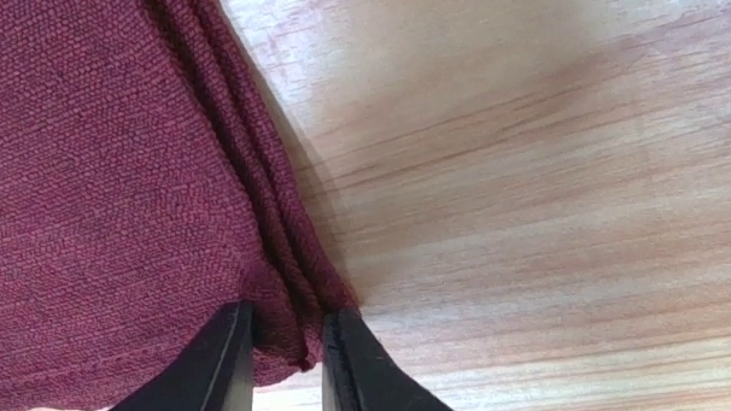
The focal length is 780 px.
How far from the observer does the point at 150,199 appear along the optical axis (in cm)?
14.1

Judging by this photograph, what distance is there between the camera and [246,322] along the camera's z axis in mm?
137

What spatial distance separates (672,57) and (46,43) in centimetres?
9.8

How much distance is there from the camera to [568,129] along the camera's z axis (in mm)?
126

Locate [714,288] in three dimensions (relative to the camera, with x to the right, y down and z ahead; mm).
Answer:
(59, 14, 137)

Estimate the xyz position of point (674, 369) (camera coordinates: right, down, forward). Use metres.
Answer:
(0.057, 0.030, 0.149)

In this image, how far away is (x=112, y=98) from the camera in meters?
0.131

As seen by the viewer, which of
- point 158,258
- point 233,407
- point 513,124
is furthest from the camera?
point 158,258

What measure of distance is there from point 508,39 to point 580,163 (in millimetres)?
24

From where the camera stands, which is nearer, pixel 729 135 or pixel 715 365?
pixel 729 135

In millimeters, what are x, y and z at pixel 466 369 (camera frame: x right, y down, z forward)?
(20, 33, 158)

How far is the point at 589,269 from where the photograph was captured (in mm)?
139

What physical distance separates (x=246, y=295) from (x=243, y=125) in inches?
1.36

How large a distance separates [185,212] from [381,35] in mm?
49

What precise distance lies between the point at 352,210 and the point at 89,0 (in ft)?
0.187

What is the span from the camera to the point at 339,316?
0.447 feet

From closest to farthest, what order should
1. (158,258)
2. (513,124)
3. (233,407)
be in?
(233,407) < (513,124) < (158,258)

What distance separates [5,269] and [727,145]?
0.442 ft

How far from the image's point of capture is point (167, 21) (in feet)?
0.411

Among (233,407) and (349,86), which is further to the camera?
(349,86)

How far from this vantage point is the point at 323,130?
13.3cm

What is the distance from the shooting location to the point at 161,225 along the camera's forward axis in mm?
143
